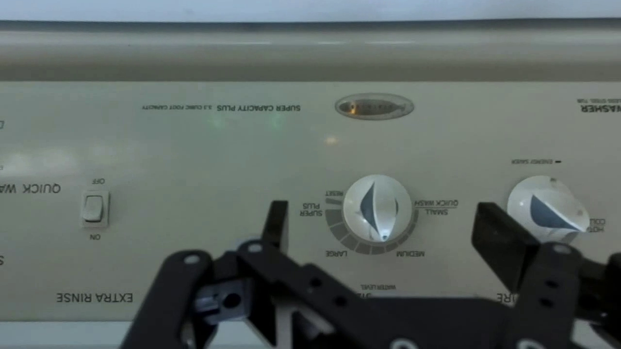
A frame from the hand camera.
How far is the control panel at (219, 155) from me, looking through this camera, in centimeters? Just the number.
21.6
Please estimate how far the end knob at (547, 206) lies from pixel (364, 191). In centimeters, please. Just the number.
9.7
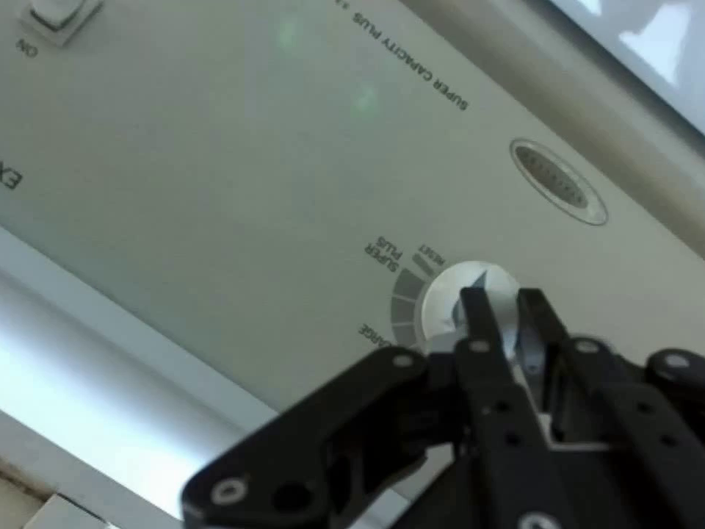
How far is the small round white knob at (440, 299) from me, looking through this camera, in centimeters? Just the number.
18.4
Please estimate how far the small round white knob at (440, 299) lies from pixel (601, 94). In centimeters, please. Just the number.
11.3
